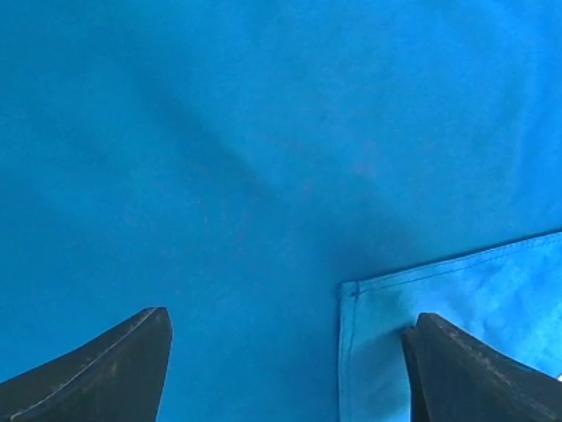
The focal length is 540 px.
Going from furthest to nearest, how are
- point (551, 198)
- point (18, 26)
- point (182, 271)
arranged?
1. point (551, 198)
2. point (182, 271)
3. point (18, 26)

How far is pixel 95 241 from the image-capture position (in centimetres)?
20.2

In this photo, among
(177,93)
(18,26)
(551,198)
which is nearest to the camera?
(18,26)

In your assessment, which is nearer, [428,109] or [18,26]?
[18,26]

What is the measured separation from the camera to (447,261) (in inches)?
10.25

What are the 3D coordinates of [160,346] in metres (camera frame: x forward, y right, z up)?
(0.142, -0.032, -0.036)

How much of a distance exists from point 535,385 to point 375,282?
16.4cm

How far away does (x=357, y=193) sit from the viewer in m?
0.231

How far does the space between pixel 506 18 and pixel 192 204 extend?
14.9 centimetres

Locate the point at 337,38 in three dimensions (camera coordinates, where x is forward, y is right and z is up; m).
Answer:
(0.205, 0.021, 0.064)

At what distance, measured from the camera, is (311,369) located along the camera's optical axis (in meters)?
0.259

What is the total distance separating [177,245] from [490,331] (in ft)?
0.600

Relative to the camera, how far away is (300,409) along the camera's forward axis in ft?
0.873

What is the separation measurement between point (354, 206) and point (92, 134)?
0.109 metres

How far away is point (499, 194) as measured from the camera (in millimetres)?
257

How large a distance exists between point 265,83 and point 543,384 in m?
0.146

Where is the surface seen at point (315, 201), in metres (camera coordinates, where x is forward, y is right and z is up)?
(0.226, 0.014, 0.004)

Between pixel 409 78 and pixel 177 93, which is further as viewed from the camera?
pixel 409 78

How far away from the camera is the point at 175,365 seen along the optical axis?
9.18 inches

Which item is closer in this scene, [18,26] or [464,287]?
[18,26]

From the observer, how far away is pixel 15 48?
17.3cm

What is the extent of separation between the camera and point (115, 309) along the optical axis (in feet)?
0.705

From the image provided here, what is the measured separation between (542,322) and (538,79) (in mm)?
143
